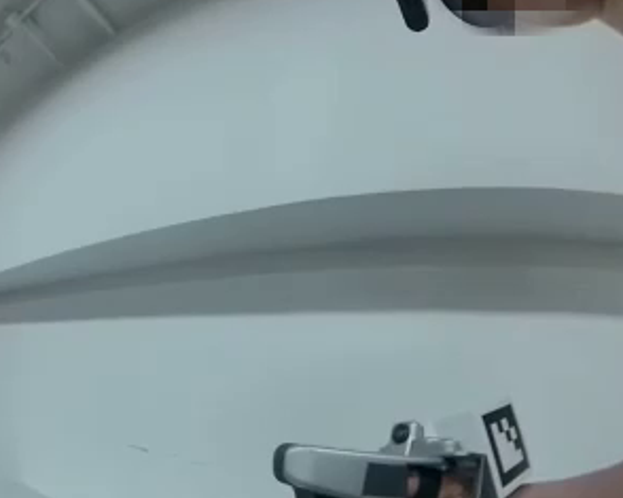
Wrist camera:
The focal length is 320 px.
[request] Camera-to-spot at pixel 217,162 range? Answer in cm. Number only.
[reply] 72.8
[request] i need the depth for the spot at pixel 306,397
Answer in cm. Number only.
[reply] 58.4
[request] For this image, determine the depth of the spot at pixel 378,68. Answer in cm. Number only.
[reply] 77.6
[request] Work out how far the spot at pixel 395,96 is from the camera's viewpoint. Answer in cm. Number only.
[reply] 70.9
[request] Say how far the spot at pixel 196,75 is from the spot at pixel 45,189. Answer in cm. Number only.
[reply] 68.0
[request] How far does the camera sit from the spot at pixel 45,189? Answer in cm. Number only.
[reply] 95.5
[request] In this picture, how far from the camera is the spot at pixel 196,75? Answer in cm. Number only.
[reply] 98.7
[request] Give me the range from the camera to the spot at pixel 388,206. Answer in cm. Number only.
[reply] 61.4
